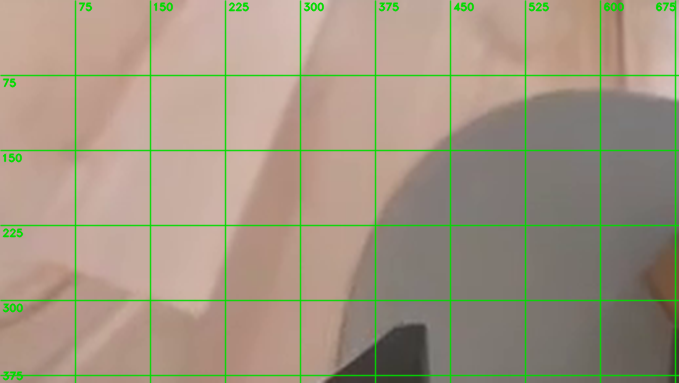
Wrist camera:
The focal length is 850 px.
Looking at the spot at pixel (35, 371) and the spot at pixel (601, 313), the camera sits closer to the spot at pixel (35, 371).
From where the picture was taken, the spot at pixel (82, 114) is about 10 inches away.
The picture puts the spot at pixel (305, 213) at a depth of 10 inches.
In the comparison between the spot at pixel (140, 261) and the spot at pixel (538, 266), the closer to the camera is the spot at pixel (140, 261).
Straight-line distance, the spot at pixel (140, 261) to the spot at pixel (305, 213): 2 inches.
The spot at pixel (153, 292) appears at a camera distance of 9 inches.
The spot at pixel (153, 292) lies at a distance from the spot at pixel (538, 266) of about 5 inches.
